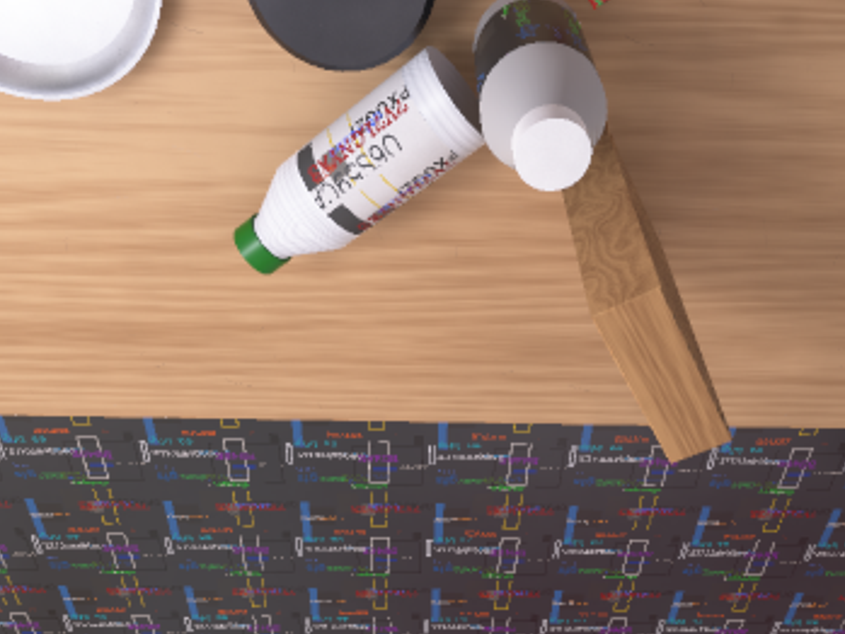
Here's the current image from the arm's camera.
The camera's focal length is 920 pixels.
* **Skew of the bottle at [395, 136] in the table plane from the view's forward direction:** 50°
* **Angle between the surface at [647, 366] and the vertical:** 90°
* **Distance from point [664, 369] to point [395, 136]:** 7 inches
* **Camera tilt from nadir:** 35°
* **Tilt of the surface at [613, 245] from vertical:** 0°
